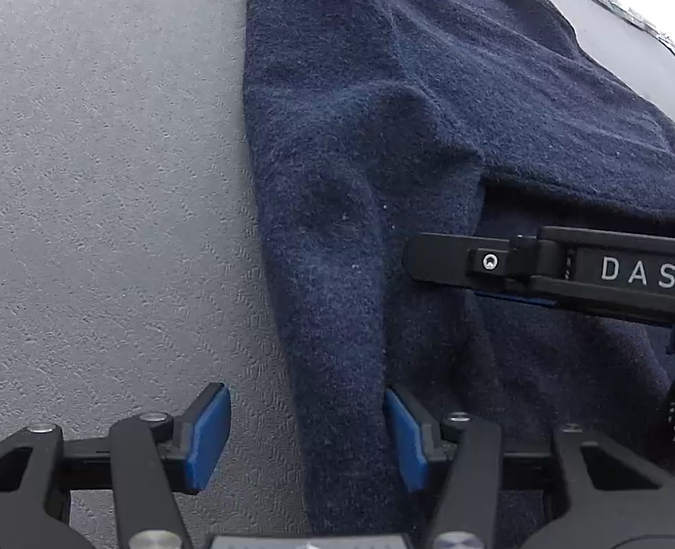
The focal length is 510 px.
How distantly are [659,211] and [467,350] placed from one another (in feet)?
0.667

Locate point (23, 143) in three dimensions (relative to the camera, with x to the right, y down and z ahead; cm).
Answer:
(-12.4, -5.3, 17.0)

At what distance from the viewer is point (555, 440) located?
3.49 inches

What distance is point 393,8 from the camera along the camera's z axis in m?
0.272

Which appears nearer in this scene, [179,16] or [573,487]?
[573,487]

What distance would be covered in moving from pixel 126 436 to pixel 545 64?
1.218 feet

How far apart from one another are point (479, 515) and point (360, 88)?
191 millimetres

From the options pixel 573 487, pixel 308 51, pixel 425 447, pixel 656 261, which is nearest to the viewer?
pixel 573 487

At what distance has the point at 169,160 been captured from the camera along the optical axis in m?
0.193

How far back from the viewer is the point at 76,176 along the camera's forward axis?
17.4 centimetres

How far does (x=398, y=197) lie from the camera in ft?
0.666

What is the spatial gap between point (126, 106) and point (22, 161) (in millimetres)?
52

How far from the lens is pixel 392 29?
25.1 centimetres

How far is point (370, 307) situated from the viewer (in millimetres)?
166

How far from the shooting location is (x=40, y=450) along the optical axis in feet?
0.254

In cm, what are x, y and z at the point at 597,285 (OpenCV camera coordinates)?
(7.4, 0.3, 13.1)

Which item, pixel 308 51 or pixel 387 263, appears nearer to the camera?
pixel 387 263

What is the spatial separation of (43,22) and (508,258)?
9.10 inches

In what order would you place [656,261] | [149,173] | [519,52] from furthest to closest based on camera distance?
[519,52]
[149,173]
[656,261]

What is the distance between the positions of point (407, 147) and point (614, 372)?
0.154 m

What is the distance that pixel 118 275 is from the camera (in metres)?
0.166

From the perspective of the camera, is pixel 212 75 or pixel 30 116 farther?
pixel 212 75

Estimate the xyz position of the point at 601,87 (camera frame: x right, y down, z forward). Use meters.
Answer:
(0.224, -0.155, 0.366)
